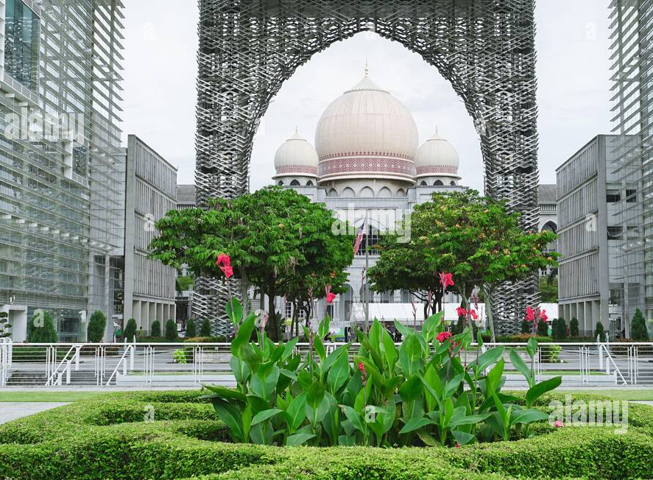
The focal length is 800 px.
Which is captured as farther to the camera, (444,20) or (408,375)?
(444,20)

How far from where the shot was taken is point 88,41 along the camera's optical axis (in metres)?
49.3

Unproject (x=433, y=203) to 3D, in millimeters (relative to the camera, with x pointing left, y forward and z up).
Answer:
(-6285, 46593, 2123)

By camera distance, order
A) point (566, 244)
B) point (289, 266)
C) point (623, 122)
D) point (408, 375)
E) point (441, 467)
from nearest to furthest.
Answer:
point (441, 467) < point (408, 375) < point (289, 266) < point (623, 122) < point (566, 244)

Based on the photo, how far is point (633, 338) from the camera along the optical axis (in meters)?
42.1

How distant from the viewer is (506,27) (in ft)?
188

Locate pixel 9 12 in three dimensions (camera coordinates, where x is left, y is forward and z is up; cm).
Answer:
(1552, 4059, 1114)

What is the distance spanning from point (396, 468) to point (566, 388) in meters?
18.3

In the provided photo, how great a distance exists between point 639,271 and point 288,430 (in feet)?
161

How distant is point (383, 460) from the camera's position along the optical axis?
5772 millimetres

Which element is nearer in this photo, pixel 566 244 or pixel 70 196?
pixel 70 196

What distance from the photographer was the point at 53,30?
4456 centimetres

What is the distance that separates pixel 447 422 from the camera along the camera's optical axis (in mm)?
7204

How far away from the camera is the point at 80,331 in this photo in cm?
5114

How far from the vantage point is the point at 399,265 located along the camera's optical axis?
51.0 m

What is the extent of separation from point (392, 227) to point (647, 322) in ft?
69.8

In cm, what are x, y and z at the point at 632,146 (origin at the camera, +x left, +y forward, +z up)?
(-1994, 5133, 612)

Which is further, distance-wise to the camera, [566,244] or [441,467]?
[566,244]

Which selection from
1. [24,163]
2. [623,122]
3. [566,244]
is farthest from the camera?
[566,244]

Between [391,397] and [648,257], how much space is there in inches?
1827

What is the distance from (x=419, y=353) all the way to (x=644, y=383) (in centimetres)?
1907

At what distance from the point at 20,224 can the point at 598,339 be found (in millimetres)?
31588

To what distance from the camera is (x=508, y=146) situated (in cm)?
5684
